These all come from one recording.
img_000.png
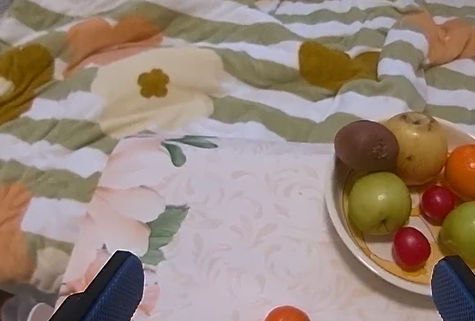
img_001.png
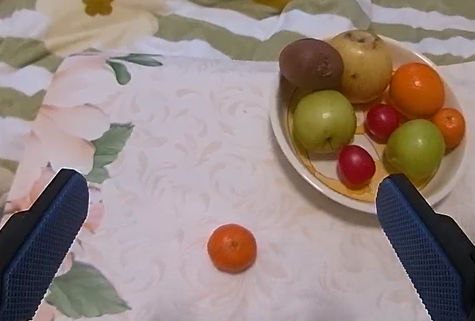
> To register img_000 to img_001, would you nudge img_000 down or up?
up
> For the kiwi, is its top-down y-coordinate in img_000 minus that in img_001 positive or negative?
positive
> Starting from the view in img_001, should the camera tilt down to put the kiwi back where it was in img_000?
no
